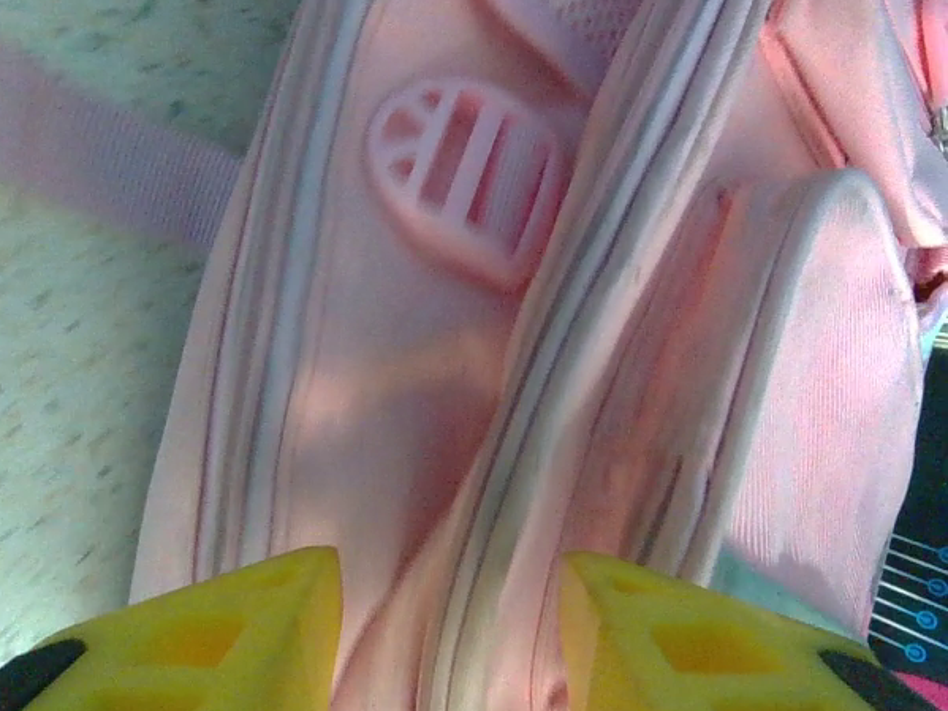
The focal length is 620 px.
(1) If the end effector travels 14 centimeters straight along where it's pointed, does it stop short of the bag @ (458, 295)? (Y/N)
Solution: N
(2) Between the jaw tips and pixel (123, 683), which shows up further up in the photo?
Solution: the jaw tips
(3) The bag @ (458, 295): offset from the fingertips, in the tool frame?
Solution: 0.1 centimeters to the right, 2.3 centimeters up and 6.0 centimeters forward
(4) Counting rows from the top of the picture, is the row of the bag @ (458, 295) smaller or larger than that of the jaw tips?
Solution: smaller
